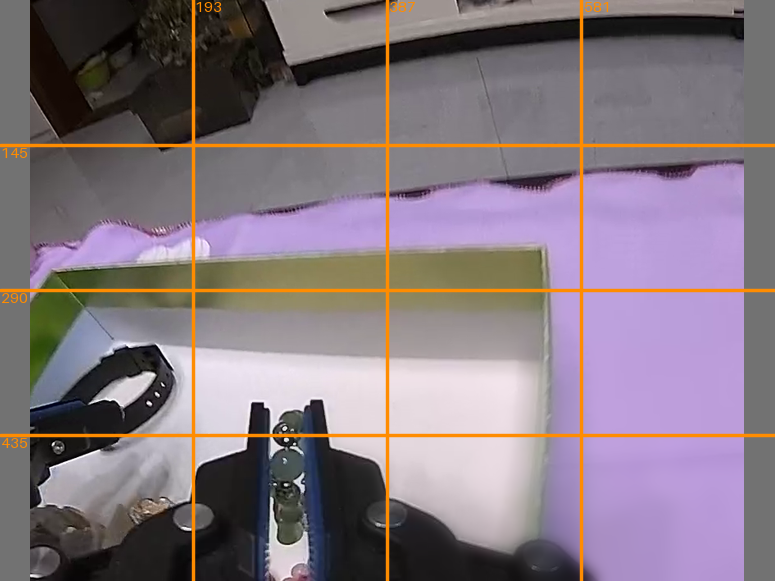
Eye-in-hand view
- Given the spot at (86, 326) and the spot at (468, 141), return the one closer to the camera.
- Pretty sure it's the spot at (86, 326).
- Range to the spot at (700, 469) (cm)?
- About 18.0 centimeters.
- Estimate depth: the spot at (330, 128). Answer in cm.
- 140.8 centimeters.
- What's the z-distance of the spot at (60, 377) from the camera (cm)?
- I'd say 26.4 centimeters.
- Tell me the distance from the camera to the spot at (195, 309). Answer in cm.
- I'd estimate 25.7 centimeters.
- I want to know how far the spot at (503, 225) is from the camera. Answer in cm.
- Approximately 31.1 centimeters.
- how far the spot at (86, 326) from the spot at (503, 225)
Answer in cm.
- About 27.7 centimeters, straight-line.
